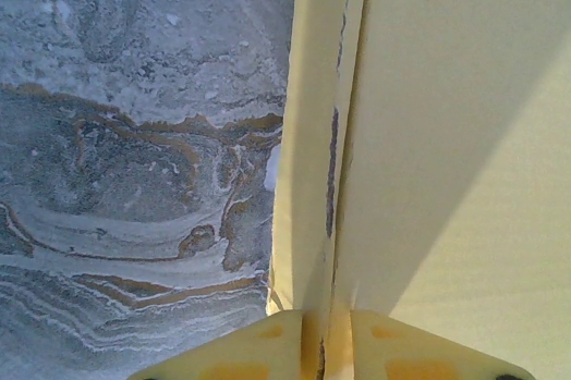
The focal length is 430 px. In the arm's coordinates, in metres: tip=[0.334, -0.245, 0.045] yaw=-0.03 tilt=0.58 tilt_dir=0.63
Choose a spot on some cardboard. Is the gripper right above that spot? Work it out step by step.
Cardboard: pixel (498, 164)
Going straight down, the gripper lands at: (324, 334)
Offset right in the image ≈ 0.046 m
Offset up in the image ≈ 0.035 m
Image right, in the arm's axes = (cos(yaw), sin(yaw)) = (cos(-0.03), sin(-0.03)) = (1.000, -0.030)
Image up, in the arm's axes = (-sin(yaw), cos(yaw)) = (0.030, 1.000)
Move = offset right * image right + offset up * image up = 0.046 * (1.000, -0.030) + 0.035 * (0.030, 1.000) = (0.047, 0.034) m
Target = tip + move = (0.334, -0.245) + (0.047, 0.034) = (0.381, -0.211) m
Length of the move = sqrt(0.047^2 + 0.034^2) = 0.058 m
Lined up (within 0.02 m)? 0.058 >= 0.02, so no
